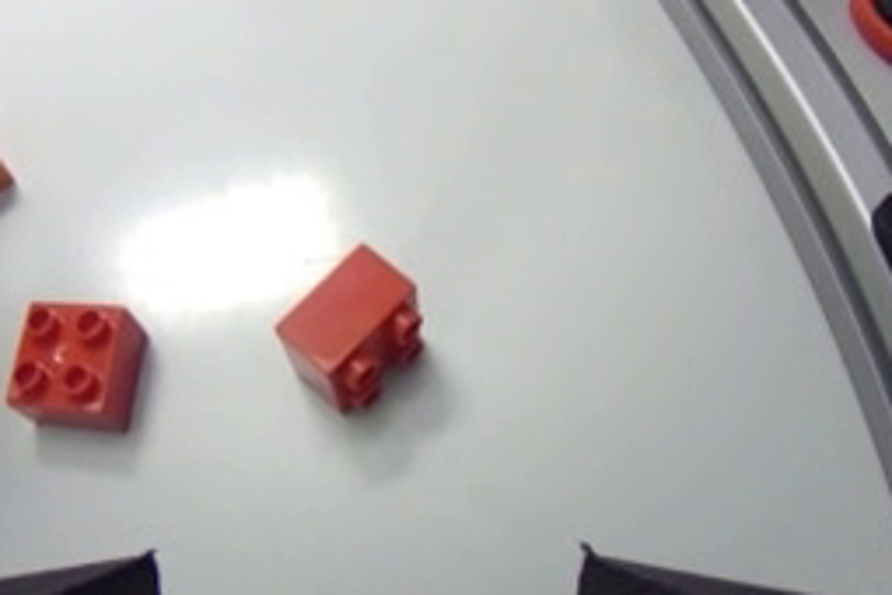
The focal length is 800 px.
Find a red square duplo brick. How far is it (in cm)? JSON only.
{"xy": [348, 327], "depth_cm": 19.1}
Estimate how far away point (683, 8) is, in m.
0.243
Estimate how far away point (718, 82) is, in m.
0.237
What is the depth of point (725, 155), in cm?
23.4
